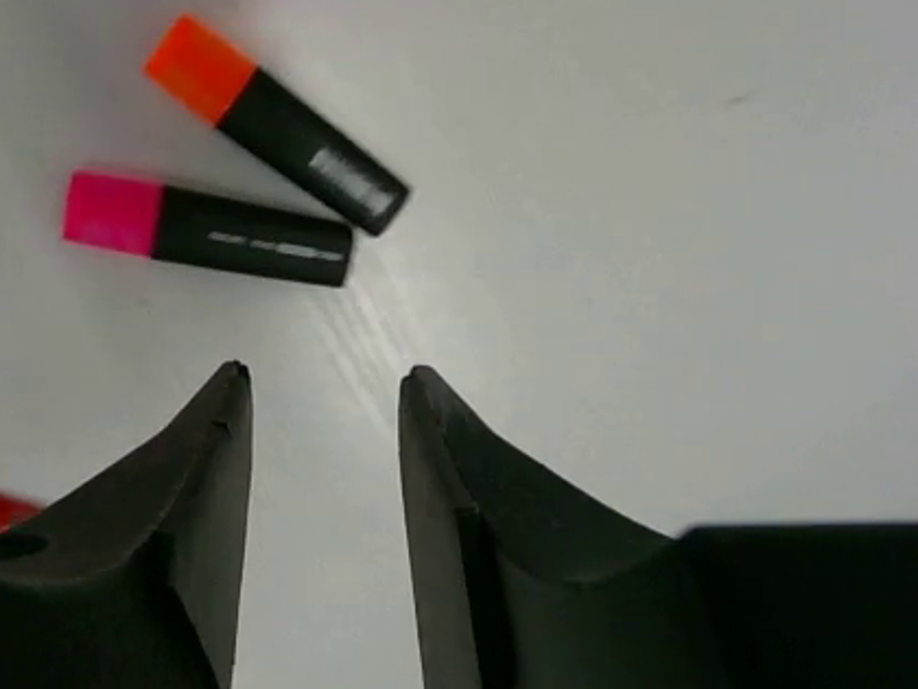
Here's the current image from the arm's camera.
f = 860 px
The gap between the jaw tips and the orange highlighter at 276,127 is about 17.3 centimeters.
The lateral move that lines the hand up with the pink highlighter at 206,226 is 4.4 centimeters left.
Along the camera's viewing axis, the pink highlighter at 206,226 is 30.9 centimeters out.
